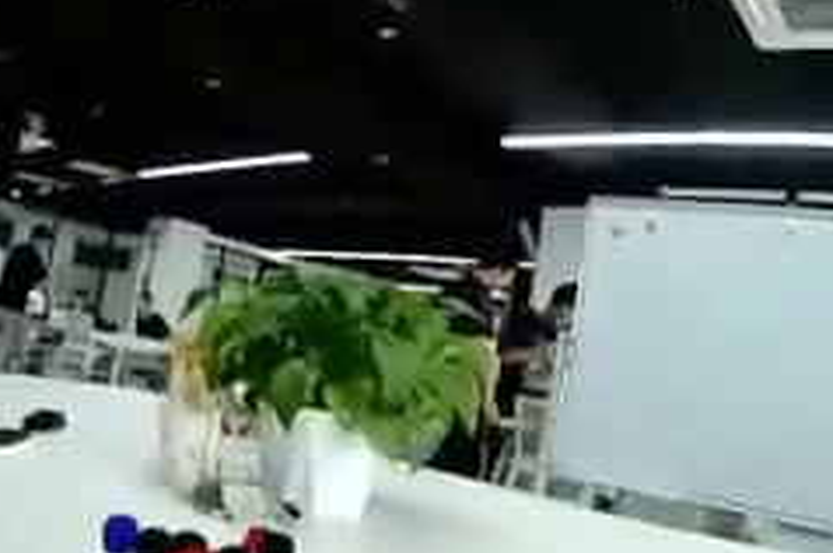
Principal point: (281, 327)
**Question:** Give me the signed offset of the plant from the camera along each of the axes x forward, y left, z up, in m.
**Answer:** 0.821, 0.030, -0.004

